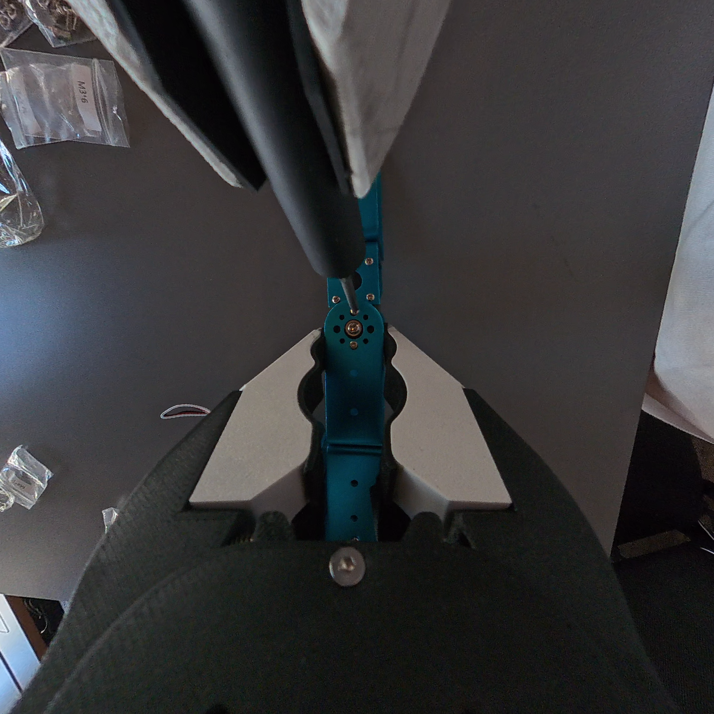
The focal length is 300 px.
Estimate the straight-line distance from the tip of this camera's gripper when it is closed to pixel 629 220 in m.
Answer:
0.159

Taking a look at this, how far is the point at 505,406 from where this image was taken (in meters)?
0.199

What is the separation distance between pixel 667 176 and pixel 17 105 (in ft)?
1.224

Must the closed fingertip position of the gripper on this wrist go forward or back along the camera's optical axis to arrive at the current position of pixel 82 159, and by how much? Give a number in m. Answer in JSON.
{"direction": "forward", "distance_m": 0.037}

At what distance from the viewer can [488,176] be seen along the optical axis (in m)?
0.165

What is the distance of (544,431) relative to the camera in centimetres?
20.0

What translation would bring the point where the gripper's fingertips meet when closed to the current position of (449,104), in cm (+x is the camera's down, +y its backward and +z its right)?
(-11.9, -0.5, 4.9)

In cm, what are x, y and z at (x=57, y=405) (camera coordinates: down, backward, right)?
(4.0, -24.7, -24.6)

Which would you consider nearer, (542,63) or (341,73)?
(341,73)

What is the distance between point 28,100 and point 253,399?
0.252 metres

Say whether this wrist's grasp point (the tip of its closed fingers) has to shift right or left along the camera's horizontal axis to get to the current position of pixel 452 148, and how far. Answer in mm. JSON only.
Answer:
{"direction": "right", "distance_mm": 53}

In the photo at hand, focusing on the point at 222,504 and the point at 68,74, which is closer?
the point at 222,504

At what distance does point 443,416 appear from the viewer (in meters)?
0.084

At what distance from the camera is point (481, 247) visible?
17.5 centimetres

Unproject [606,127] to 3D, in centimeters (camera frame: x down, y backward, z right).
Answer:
(-11.6, -15.2, 12.6)

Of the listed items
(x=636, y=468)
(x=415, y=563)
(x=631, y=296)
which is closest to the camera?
(x=415, y=563)

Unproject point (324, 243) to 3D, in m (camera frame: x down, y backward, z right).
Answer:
(-0.025, -0.067, -0.007)

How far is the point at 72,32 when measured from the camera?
169 millimetres

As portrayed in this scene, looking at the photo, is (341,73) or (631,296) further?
(631,296)

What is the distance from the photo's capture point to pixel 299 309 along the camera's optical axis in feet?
0.654

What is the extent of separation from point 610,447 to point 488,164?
192 mm

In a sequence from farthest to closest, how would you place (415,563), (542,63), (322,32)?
(542,63) > (415,563) > (322,32)

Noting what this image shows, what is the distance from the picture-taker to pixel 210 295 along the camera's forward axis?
204 mm

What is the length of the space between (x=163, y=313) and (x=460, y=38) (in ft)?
0.775

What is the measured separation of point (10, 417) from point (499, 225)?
0.407 metres

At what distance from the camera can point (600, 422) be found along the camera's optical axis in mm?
193

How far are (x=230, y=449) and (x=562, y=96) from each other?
0.218 metres
